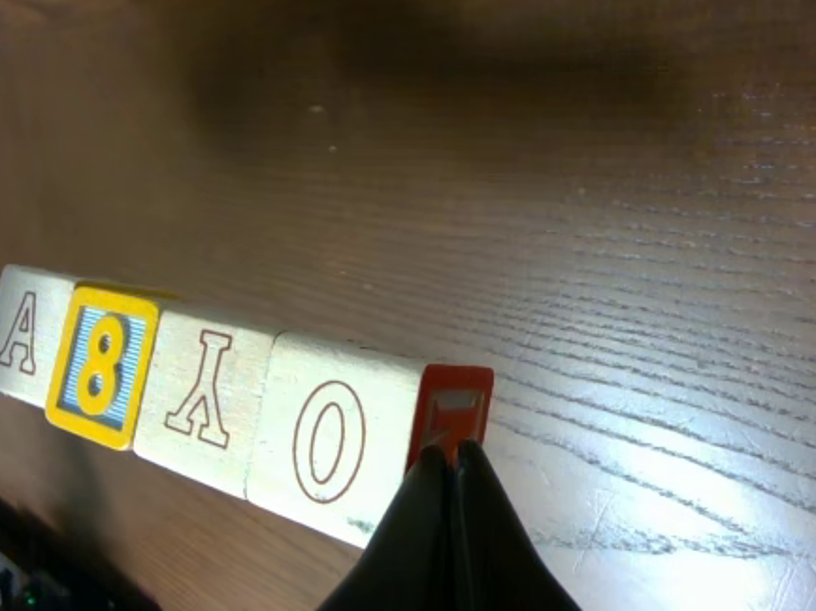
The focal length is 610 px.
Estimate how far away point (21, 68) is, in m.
0.379
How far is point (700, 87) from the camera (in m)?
0.171
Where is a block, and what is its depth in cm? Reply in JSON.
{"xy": [198, 419], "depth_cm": 11.6}
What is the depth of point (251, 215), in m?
0.284
